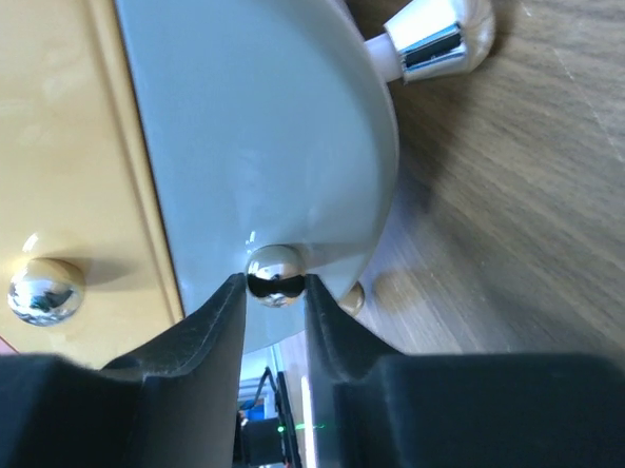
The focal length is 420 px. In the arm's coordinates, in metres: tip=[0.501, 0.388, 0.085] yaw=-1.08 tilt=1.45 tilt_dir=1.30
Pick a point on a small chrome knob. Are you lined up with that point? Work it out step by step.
Small chrome knob: pixel (45, 296)
Spot straight below the gripper: (273, 282)
Gap right in the image ≈ 0.007 m (measured in the arm's xy plane; from this camera angle, the point appears left of the landing spot)
Gap up in the image ≈ 0.001 m
Image right, in the arm's axes = (cos(yaw), sin(yaw)) = (cos(-1.08), sin(-1.08)) = (0.471, -0.882)
Image up, in the arm's axes = (-sin(yaw), cos(yaw)) = (0.882, 0.471)
Move = gap right × image right + gap up × image up = 0.007 × (0.471, -0.882) + 0.001 × (0.882, 0.471) = (0.004, -0.006) m
Target = tip + move = (0.501, 0.388) + (0.004, -0.006) = (0.505, 0.382) m
Length of the move = √(0.004² + (-0.006)²) = 0.007 m
Lined up (within 0.02 m)? 0.007 < 0.02, so yes
